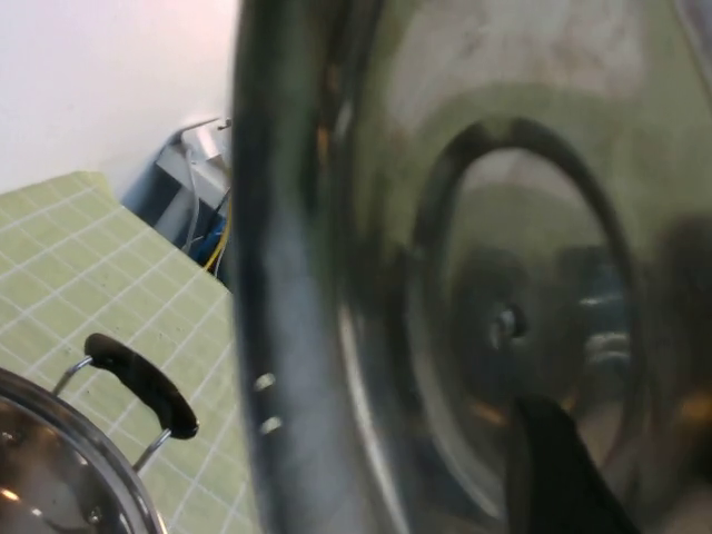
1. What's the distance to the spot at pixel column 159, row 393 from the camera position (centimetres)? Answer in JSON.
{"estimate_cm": 59.0}
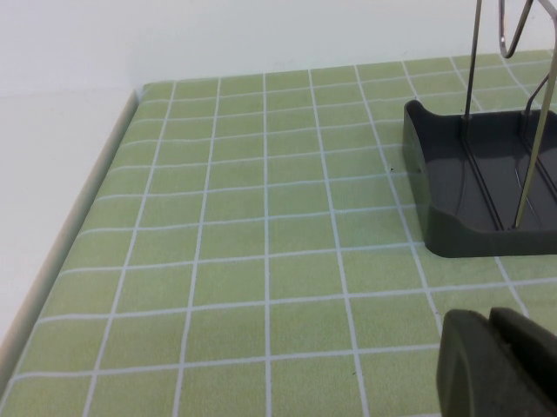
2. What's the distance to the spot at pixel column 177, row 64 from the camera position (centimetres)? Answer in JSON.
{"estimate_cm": 55.7}
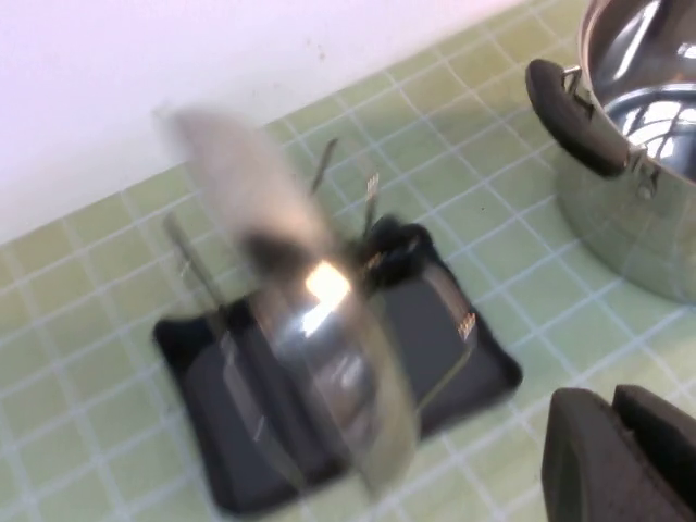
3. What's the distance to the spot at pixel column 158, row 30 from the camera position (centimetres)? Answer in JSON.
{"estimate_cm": 44.3}
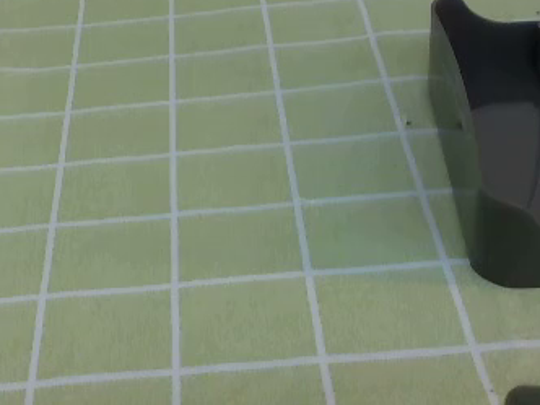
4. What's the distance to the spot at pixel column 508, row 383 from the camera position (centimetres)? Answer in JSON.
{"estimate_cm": 31.1}
